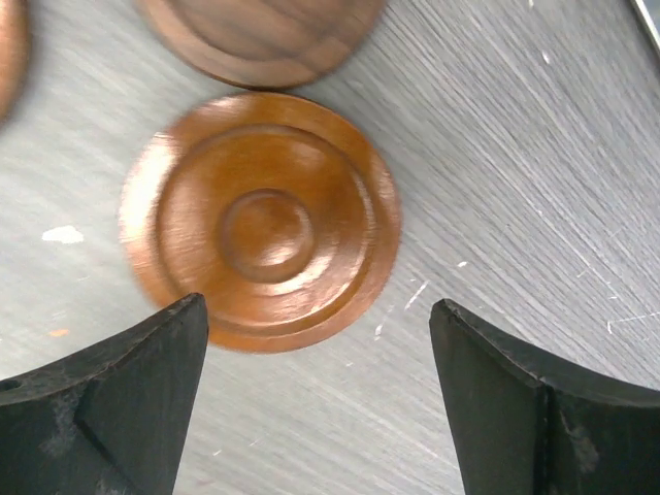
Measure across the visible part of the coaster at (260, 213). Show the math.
Real span ≈ 10.9 cm
Edge pixels: (150, 144), (377, 296)
Apparent span = √((377 − 150)² + (296 − 144)²) = 273 px
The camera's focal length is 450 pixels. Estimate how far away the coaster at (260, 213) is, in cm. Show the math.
Distance = focal length × real span ÷ apparent span = 450 × 10.9 ÷ 273 = 18.0 cm
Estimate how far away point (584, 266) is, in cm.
21.7
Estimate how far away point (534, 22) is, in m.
0.170
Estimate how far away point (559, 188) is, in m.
0.199
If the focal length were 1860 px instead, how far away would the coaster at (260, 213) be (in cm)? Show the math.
Distance = focal length × real span ÷ apparent span = 1860 × 10.9 ÷ 273 = 74.3 cm
